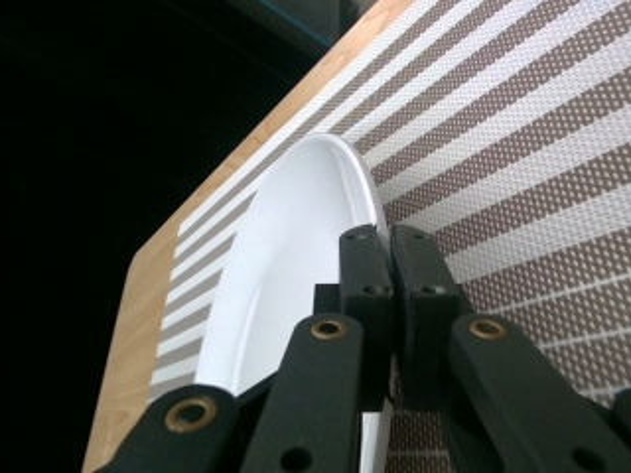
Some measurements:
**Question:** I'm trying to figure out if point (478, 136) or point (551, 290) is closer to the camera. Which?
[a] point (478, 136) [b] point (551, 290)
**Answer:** [b]

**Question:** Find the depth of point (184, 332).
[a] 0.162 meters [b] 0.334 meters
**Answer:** [b]

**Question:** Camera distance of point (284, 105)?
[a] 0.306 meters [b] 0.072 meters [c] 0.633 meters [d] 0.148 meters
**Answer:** [a]

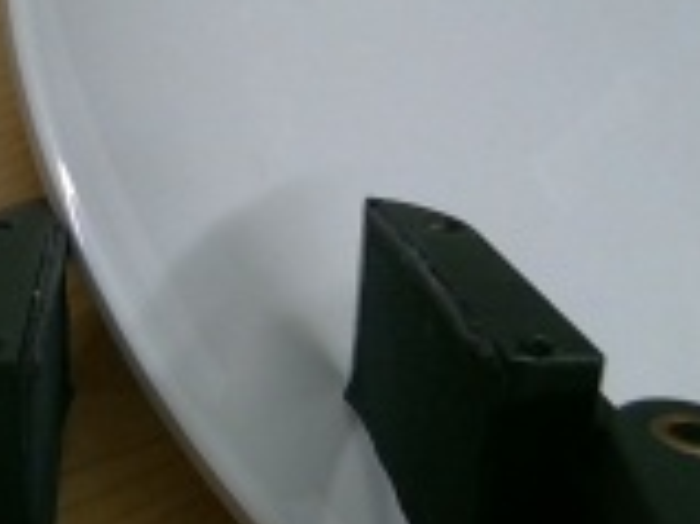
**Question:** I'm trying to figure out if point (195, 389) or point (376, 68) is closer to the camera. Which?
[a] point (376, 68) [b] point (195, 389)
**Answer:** [b]

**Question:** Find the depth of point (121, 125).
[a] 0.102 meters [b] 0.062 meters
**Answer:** [a]

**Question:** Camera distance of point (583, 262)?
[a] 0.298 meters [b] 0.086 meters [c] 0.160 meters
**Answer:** [c]

